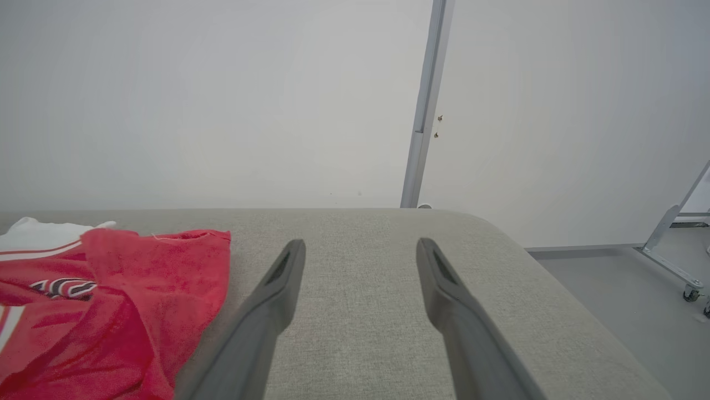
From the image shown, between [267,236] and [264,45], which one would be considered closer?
[267,236]

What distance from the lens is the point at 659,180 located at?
846 millimetres

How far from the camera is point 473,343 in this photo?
67 millimetres

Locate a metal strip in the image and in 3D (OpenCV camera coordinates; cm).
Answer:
[424, 105], at (15.3, -25.9, 61.1)

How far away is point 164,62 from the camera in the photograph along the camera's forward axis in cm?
45.1

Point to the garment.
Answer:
(111,299)

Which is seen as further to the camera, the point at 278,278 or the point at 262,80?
the point at 262,80

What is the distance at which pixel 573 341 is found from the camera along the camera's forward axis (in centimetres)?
25.3

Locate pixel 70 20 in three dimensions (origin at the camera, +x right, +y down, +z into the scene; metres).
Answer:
(-0.447, -0.316, 0.397)

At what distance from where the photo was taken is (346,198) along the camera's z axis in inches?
25.02

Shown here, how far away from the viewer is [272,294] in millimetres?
81

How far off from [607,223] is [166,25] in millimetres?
1287

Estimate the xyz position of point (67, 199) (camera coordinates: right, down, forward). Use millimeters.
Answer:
(-576, -44, 525)

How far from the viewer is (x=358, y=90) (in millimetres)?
528

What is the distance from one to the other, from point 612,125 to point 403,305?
33.95 inches

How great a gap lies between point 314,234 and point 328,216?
0.062 m

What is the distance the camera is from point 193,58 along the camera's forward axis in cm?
45.5

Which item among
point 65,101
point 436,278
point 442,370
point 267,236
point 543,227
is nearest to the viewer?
point 436,278

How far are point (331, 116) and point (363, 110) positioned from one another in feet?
0.211
